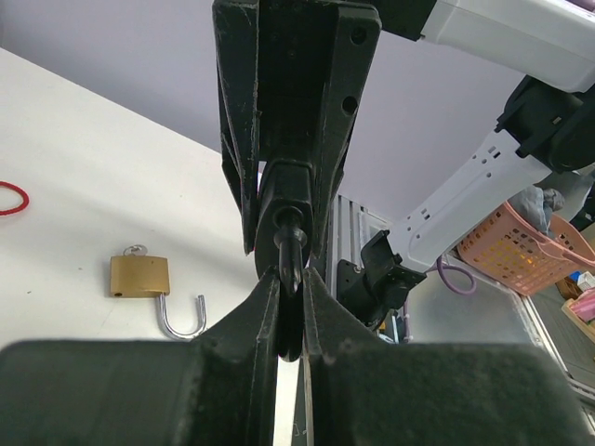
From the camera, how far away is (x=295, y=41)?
18.6 cm

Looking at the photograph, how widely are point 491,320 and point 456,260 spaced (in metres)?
0.161

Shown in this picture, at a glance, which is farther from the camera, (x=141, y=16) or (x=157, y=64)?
(x=157, y=64)

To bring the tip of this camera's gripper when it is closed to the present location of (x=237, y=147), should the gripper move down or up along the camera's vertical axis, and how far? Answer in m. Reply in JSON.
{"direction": "up", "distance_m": 0.059}

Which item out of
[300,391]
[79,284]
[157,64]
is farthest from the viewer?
[157,64]

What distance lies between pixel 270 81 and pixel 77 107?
22.47 inches

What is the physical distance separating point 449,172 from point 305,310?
2.528ft

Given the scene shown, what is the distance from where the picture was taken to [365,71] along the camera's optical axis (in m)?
0.182

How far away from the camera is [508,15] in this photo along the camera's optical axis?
271 millimetres

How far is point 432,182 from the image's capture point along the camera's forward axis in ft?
2.622

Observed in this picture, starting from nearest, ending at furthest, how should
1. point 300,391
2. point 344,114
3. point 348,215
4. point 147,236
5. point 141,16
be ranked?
point 344,114 < point 300,391 < point 147,236 < point 141,16 < point 348,215

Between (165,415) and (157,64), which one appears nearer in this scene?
(165,415)

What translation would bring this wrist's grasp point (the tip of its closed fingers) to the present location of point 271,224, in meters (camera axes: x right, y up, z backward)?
(-0.008, 0.020, -0.008)

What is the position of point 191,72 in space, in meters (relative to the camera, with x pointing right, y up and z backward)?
(-0.207, 0.297, -0.690)

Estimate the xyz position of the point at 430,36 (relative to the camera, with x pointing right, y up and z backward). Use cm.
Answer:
(9.9, 14.4, -27.0)

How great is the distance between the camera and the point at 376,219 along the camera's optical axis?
0.841 metres

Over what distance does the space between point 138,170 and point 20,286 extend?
0.259 m

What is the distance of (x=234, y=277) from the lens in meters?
0.525

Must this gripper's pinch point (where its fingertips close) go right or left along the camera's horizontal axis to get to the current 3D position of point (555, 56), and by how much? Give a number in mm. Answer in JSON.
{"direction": "right", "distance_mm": 218}

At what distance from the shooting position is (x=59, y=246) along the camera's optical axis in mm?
429

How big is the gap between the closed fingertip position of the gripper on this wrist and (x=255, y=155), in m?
0.069

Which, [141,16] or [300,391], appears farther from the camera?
[141,16]

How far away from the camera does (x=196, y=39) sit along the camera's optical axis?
65.4 centimetres

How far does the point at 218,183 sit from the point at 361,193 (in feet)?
1.108

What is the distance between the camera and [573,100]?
0.335m

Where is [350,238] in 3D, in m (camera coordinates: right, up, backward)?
(0.105, -0.022, -0.738)

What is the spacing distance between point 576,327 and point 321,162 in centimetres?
379.7
